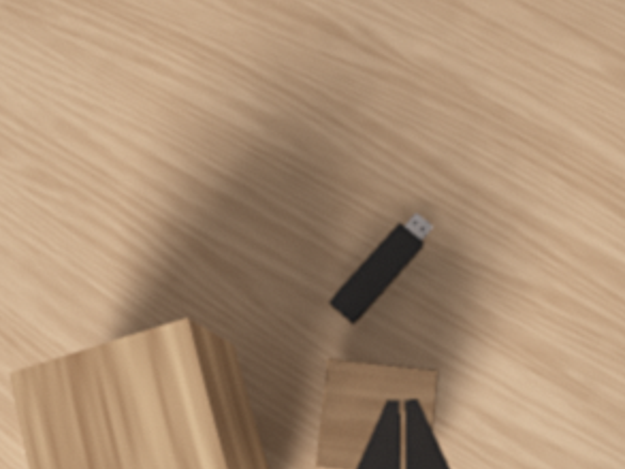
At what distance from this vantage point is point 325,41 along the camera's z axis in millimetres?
252

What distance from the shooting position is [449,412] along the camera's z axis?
20.6cm

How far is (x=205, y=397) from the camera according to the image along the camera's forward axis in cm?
15.9

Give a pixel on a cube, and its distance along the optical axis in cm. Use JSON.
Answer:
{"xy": [141, 444], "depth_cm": 15.7}

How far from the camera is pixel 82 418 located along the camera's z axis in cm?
16.1

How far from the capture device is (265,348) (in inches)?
8.60

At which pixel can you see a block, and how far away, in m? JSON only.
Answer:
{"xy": [363, 403], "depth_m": 0.178}

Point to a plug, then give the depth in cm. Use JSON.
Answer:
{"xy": [380, 269], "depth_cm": 21.6}

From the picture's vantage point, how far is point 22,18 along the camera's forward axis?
27.6cm
